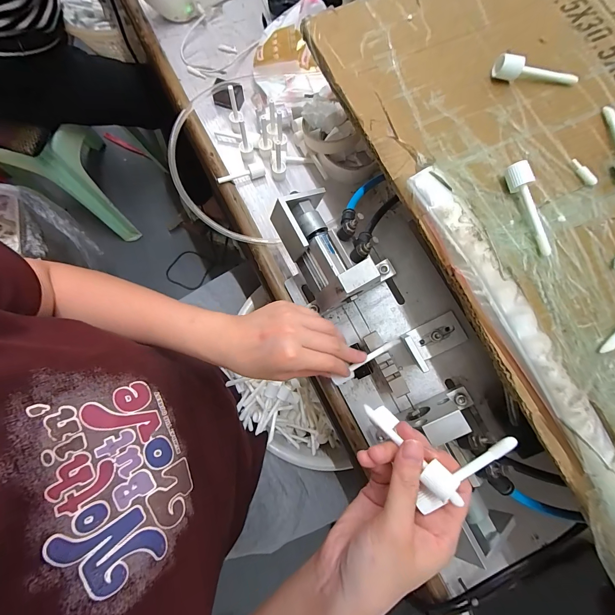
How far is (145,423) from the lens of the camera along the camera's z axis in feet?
0.724

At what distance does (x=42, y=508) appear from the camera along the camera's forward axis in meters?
0.156

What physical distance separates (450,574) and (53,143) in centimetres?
114.7

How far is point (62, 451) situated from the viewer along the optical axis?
0.175 meters

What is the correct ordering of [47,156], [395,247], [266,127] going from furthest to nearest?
[47,156], [266,127], [395,247]

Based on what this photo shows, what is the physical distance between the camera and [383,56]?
0.980 feet

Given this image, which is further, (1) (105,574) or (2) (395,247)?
(2) (395,247)

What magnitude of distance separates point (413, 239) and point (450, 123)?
0.389 ft

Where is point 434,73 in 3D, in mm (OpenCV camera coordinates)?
(126, -231, 295)

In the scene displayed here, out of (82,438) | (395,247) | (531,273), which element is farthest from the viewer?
(395,247)

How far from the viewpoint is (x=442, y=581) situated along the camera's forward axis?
1.072 ft

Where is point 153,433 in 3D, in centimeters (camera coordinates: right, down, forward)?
(-11.5, 9.5, 22.3)

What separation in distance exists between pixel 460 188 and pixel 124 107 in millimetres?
844

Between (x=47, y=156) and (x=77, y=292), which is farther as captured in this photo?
(x=47, y=156)

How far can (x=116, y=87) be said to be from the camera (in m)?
0.713

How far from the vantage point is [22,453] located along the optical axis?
0.156 m

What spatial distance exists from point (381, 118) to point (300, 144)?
168 mm

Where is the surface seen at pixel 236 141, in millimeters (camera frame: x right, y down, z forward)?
(-101, -236, 423)

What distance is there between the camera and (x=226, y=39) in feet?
1.509

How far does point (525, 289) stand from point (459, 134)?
157 millimetres

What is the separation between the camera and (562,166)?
0.275 meters

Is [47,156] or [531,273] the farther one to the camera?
[47,156]

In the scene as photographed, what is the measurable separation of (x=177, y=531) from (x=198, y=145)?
441mm
